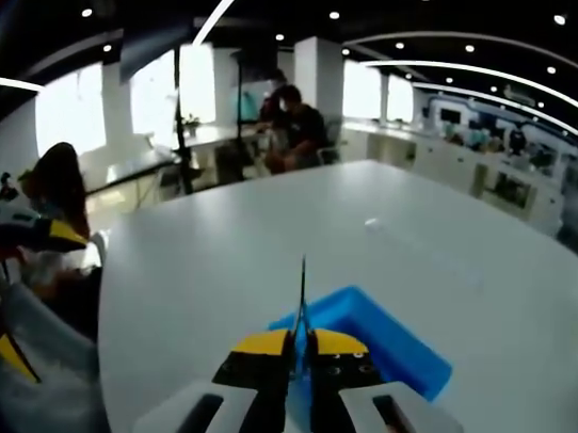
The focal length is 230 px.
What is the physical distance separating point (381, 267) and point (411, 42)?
4398mm

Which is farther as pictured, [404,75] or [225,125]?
[404,75]

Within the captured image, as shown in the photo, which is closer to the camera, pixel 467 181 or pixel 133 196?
pixel 467 181

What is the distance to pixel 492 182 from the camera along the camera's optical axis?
249.5 cm

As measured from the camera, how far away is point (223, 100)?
354.4cm

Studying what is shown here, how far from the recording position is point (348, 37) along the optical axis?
2.957 metres

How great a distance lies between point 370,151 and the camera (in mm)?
2900

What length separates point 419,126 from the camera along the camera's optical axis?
14.066ft

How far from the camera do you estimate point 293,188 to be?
2.393ft

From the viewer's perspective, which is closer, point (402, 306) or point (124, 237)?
point (402, 306)

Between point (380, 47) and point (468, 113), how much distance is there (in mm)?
2409

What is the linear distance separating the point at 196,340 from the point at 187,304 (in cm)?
7.2

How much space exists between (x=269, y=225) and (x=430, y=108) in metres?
5.687

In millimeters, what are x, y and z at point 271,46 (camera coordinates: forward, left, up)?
(1321, 145, 1248)

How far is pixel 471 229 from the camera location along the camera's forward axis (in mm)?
482

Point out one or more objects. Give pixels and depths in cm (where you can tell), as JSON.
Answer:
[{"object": "tweezers", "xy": [302, 291]}, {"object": "container", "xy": [387, 343], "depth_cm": 22.3}]

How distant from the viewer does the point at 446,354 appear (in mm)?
207

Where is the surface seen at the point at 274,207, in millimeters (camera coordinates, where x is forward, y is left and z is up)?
(605, 39, 24)
